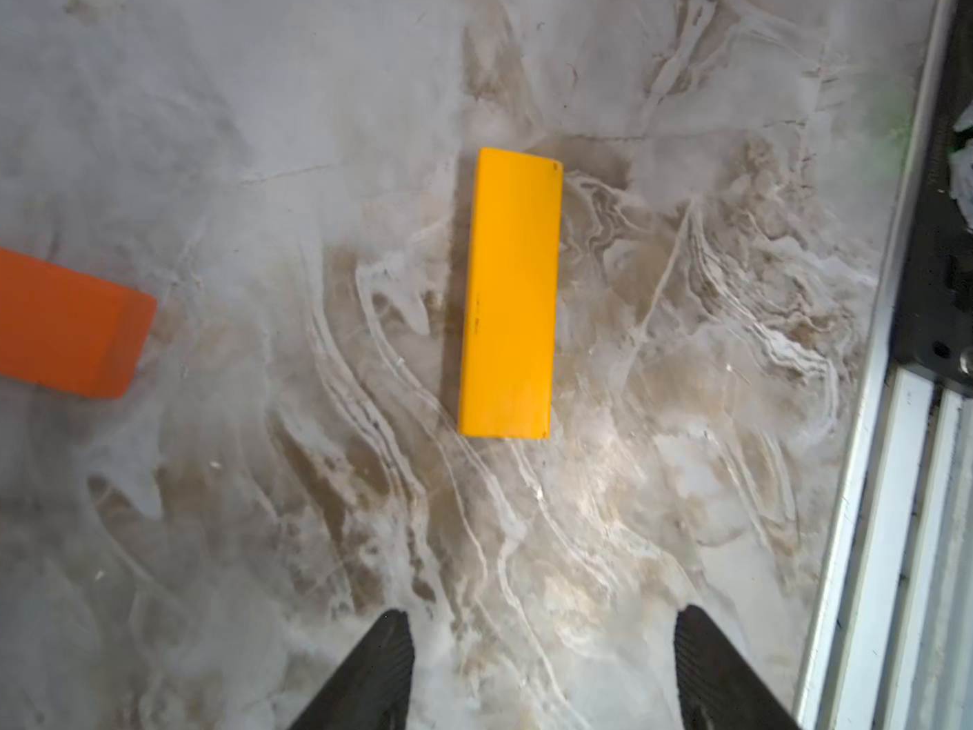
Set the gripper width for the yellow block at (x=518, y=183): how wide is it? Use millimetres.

29 millimetres

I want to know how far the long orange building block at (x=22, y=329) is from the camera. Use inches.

4.7 inches

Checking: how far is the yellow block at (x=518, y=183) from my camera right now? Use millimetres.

156 millimetres

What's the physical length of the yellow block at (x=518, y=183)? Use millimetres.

89 millimetres

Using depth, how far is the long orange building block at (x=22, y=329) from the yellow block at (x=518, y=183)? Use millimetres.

140 millimetres

